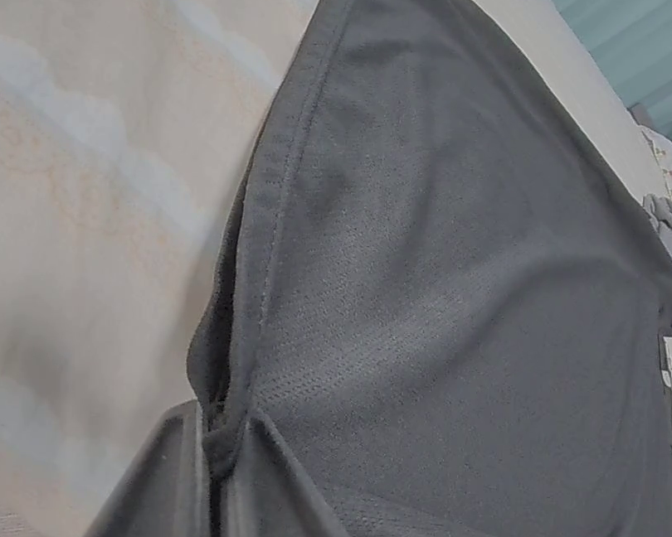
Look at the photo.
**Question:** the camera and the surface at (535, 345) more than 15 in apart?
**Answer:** no

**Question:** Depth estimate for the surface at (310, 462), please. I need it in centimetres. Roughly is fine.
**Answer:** 12 cm

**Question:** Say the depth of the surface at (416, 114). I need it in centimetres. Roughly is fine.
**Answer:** 22 cm

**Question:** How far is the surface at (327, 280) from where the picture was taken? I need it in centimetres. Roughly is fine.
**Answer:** 15 cm

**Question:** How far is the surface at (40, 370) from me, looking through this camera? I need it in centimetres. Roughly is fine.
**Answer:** 8 cm

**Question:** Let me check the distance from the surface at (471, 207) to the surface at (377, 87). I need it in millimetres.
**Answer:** 81 mm

